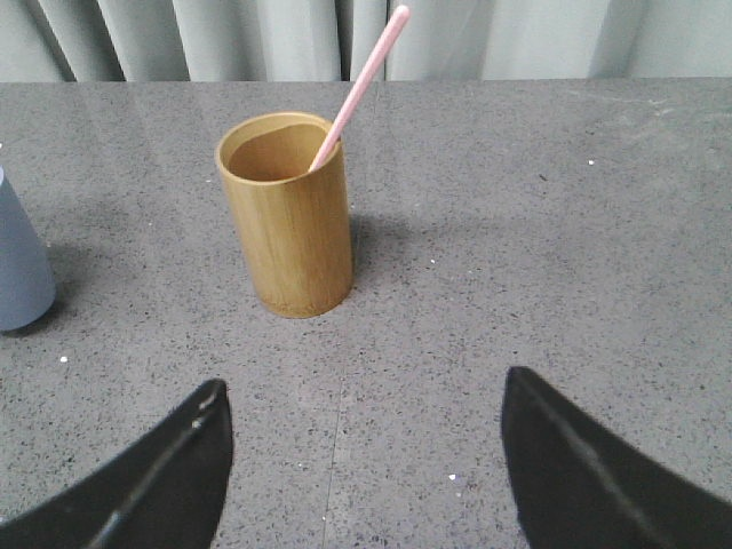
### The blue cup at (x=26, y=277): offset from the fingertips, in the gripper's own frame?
The TCP reaches the blue cup at (x=26, y=277) after a tool-frame translation of 23.8 cm to the left, 7.8 cm down and 26.6 cm forward.

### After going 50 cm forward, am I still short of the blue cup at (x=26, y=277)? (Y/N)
N.

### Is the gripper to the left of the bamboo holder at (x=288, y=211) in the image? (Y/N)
N.

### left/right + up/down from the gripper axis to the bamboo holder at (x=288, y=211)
The gripper should go 5.0 cm to the left and 2.2 cm down.

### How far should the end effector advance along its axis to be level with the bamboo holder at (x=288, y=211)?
That'd be 23.6 cm.

